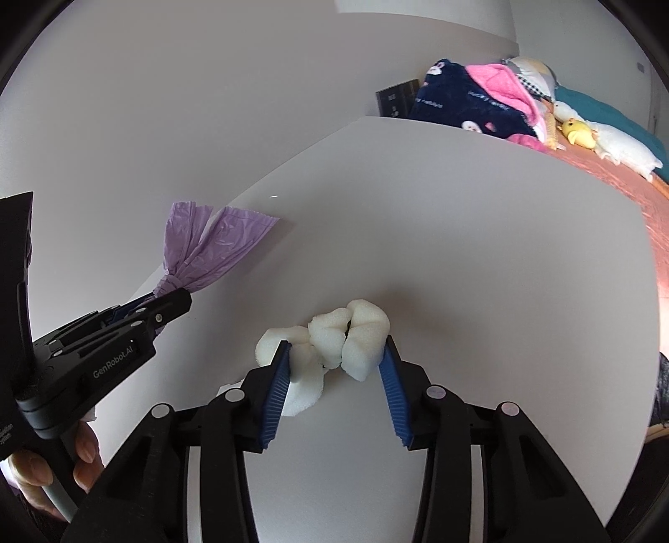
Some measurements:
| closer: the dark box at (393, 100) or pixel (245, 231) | pixel (245, 231) |
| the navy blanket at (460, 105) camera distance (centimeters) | 36.4 |
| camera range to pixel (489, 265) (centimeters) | 16.1 |
